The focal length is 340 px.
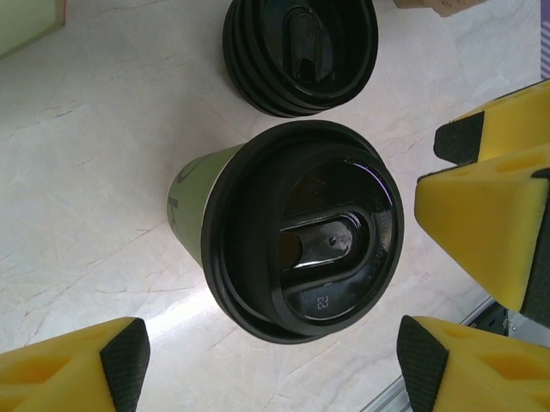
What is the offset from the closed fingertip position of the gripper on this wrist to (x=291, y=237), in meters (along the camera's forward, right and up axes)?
(0.028, 0.007, 0.024)

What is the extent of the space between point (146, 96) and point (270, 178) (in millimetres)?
127

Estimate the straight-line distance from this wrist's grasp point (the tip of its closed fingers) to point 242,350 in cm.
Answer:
18.3

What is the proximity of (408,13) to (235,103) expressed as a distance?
20.9 centimetres

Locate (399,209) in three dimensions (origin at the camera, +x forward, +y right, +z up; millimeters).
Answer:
(139, 53, -1)

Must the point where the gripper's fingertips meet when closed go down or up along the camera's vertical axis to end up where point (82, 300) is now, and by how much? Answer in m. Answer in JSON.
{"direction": "down", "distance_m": 0.020}

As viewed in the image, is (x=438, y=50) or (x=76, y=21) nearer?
(x=76, y=21)

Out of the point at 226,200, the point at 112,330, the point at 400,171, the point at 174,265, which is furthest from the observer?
the point at 400,171

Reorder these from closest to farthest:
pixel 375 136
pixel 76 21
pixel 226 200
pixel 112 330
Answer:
pixel 112 330, pixel 226 200, pixel 76 21, pixel 375 136

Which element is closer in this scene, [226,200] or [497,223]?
[497,223]

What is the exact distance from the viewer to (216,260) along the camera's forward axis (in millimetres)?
118

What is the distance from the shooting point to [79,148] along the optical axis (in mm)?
186

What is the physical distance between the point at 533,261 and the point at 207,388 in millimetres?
233

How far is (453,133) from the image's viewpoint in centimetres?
16.7

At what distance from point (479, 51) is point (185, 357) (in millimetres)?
445

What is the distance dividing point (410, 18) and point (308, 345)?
318 millimetres

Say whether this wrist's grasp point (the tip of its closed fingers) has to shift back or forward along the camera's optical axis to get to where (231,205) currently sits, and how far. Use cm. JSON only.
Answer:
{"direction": "forward", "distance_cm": 2.7}

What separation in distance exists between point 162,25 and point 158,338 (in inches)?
7.80

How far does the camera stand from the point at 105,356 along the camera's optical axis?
71 millimetres

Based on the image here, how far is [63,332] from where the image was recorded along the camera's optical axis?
0.192 meters

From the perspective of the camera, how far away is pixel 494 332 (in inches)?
18.42

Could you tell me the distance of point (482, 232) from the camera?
8.6cm

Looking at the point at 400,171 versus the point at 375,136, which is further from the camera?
the point at 400,171

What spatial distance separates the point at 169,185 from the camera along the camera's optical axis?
0.215 m

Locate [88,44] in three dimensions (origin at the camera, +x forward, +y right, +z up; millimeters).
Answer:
(182, -99, 89)

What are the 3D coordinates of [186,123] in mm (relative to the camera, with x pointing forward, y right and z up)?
(216, -53, 54)

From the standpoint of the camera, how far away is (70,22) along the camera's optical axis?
0.177 m
